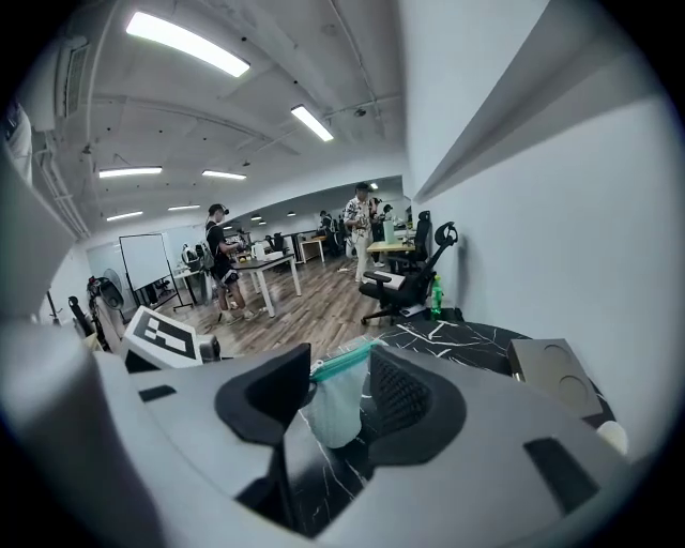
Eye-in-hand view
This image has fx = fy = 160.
the surface at <268, 218> depth value	5.26 metres.
closer to viewer the pouch @ <331, 411> vs the surface at <239, 183>	The pouch @ <331, 411>.
the surface at <325, 172> range from camera	3.84 metres.
the surface at <216, 321> ↔ the pouch @ <331, 411> distance	2.76 metres.
